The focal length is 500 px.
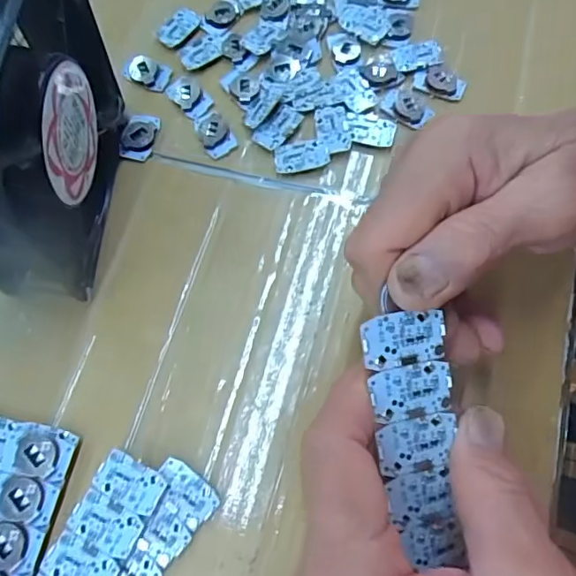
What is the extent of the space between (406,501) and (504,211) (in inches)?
3.99

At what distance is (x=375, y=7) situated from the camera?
1.012 ft

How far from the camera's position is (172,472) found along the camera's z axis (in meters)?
0.220

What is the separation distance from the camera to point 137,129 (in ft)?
0.933

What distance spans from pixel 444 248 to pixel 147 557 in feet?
0.572

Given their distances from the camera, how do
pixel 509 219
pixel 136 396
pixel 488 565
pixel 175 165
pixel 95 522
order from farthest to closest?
pixel 175 165 > pixel 136 396 > pixel 95 522 > pixel 509 219 > pixel 488 565

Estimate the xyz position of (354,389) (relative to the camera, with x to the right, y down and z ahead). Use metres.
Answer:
(0.022, 0.033, 0.165)

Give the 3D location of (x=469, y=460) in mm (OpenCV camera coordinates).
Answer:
(57, 55, 158)

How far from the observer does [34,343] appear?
0.255m

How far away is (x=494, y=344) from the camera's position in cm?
20.3

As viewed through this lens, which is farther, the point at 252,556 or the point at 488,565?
the point at 252,556

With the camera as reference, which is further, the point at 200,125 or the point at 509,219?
the point at 200,125

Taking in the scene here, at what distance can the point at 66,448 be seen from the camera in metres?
0.224

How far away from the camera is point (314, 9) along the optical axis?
311mm

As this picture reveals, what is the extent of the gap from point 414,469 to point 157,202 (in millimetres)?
191

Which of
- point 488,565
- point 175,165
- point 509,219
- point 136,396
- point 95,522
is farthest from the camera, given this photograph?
point 175,165

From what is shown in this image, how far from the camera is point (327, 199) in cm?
27.1

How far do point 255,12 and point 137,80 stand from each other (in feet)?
0.283

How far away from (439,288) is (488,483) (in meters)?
0.061

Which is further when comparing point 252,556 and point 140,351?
point 140,351

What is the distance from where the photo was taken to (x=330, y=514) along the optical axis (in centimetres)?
13.4

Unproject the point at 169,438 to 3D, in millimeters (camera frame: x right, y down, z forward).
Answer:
(-55, 69, 230)

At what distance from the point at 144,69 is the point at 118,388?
0.619ft
